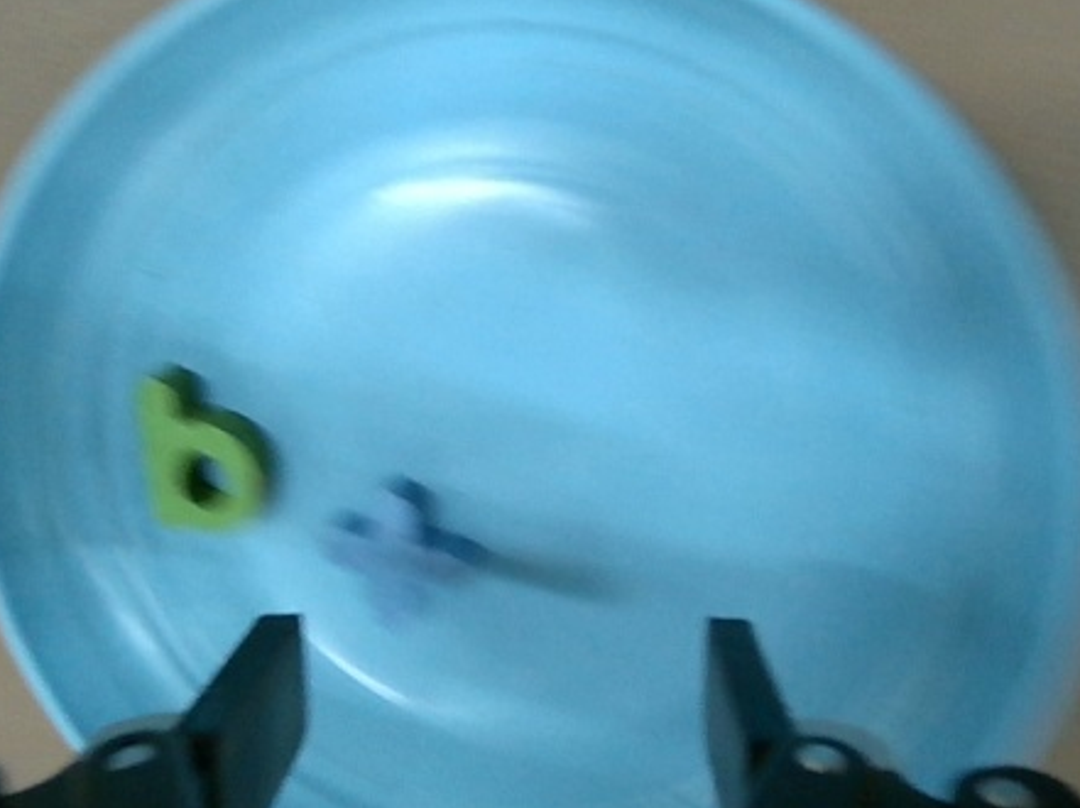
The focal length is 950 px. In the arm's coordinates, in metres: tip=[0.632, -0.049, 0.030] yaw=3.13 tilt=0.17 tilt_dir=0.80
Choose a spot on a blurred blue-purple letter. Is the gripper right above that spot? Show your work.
Blurred blue-purple letter: pixel (415, 549)
Spot straight below the gripper: (526, 612)
Offset right in the image ≈ -0.022 m
Offset up in the image ≈ 0.014 m
Image right, in the arm's axes = (cos(yaw), sin(yaw)) = (cos(3.13), sin(3.13)) = (-1.000, 0.012)
Image up, in the arm's axes = (-sin(yaw), cos(yaw)) = (-0.012, -1.000)
Move = offset right * image right + offset up * image up = -0.022 * (-1.000, 0.012) + 0.014 * (-0.012, -1.000) = (0.022, -0.014) m
Goal = tip + move = (0.632, -0.049) + (0.022, -0.014) = (0.654, -0.063) m
Length of the move = sqrt(0.022^2 + (-0.014)^2) = 0.026 m
Lined up (within 0.02 m)? 0.026 >= 0.02, so no
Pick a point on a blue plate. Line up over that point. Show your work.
Blue plate: pixel (628, 226)
Spot straight below the gripper: (526, 612)
Offset right in the image ≈ 0.021 m
Offset up in the image ≈ 0.078 m
Image right, in the arm's axes = (cos(yaw), sin(yaw)) = (cos(3.13), sin(3.13)) = (-1.000, 0.012)
Image up, in the arm's axes = (-sin(yaw), cos(yaw)) = (-0.012, -1.000)
Move = offset right * image right + offset up * image up = 0.021 * (-1.000, 0.012) + 0.078 * (-0.012, -1.000) = (-0.022, -0.078) m
Goal = tip + move = (0.632, -0.049) + (-0.022, -0.078) = (0.610, -0.127) m
Length of the move = sqrt((-0.022)^2 + (-0.078)^2) = 0.081 m
Lined up already (within 0.02 m)? 0.081 >= 0.02, so no
